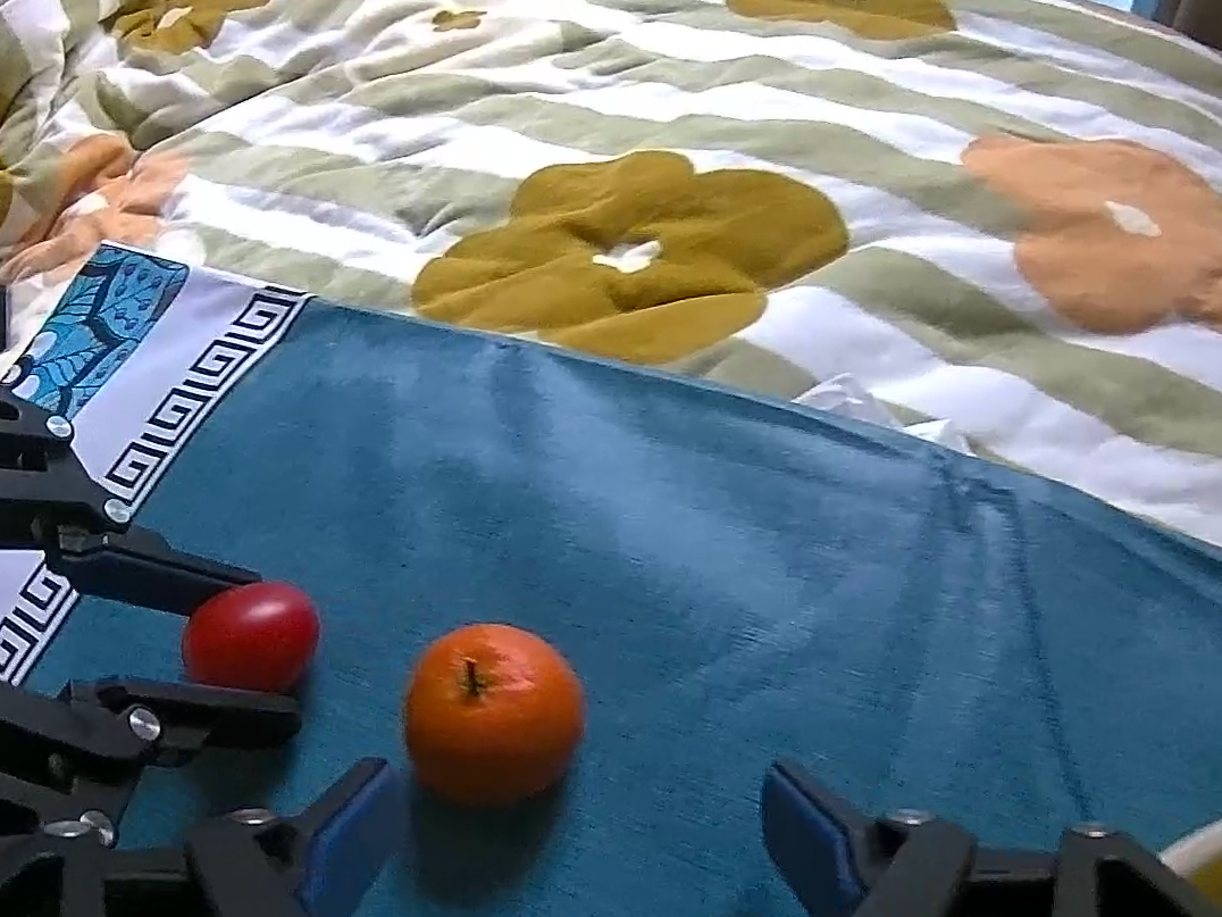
**Question:** Quick one: depth of the orange (cm)?
**Answer:** about 16.9 centimetres

**Question:** Which of these is closer to the viewer: the red fruit or the flowered striped quilt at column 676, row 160?
**Answer:** the red fruit

**Question:** Test: the orange width greater than 8 centimetres? Yes or no?
**Answer:** no

